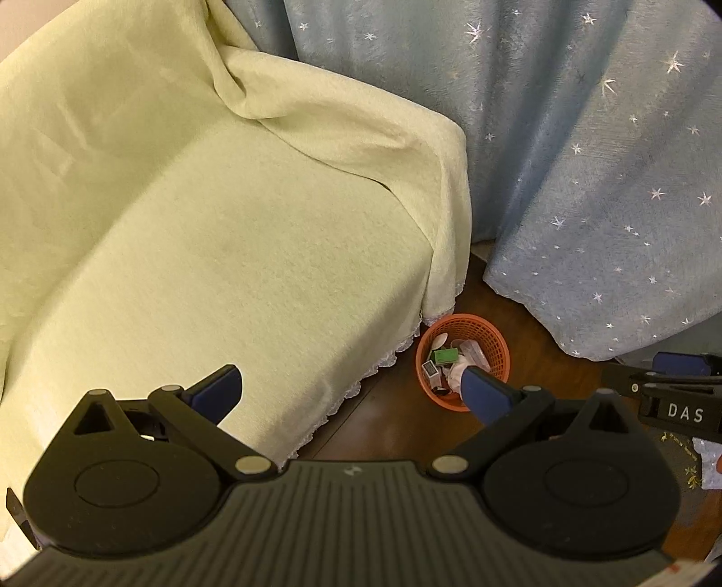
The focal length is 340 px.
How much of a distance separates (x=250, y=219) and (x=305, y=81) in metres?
0.27

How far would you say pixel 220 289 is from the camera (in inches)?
21.29

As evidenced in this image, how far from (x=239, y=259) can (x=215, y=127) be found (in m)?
0.34

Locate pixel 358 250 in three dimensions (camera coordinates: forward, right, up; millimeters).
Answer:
(555, 7, 71)

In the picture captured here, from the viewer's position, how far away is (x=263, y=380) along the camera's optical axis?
484mm

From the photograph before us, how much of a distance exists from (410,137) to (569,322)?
23.34 inches

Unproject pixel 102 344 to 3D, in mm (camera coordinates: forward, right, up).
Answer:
(501, -469, -94)

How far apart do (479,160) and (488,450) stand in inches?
21.81

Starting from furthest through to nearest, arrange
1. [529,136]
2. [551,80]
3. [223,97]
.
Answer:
[223,97], [529,136], [551,80]

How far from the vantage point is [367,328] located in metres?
0.52

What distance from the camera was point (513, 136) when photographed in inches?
18.94

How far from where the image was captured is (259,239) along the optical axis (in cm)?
57.3

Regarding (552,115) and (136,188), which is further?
(136,188)

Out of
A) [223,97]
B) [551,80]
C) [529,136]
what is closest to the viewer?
[551,80]

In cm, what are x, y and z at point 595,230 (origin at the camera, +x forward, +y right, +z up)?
(48.1, 42.4, 11.1)

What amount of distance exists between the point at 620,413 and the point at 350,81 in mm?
555

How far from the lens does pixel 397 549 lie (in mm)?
41

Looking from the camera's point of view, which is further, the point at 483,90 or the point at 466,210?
the point at 466,210

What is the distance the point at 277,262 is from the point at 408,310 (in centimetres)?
24.9

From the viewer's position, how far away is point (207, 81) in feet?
1.81

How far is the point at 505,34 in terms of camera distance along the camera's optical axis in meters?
0.31

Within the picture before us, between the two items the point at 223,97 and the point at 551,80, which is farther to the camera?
the point at 223,97

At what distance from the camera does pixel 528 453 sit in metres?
0.06
